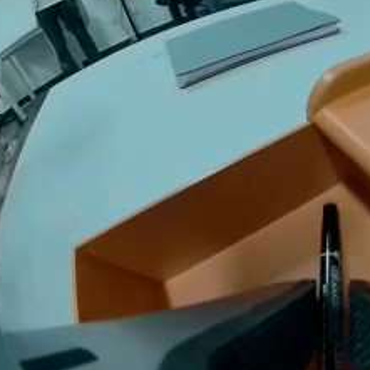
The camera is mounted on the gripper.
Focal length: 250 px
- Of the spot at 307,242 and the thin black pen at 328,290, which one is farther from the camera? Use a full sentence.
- For the thin black pen at 328,290 versus the spot at 307,242, the deeper object is the spot at 307,242.
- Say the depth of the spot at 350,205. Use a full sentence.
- The spot at 350,205 is at a depth of 116 millimetres.
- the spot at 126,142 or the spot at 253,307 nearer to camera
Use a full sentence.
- In the depth comparison of the spot at 126,142 and the spot at 253,307, the closer one is the spot at 253,307.
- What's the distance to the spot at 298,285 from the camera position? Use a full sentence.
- Measured from the camera, the spot at 298,285 is 99 millimetres away.
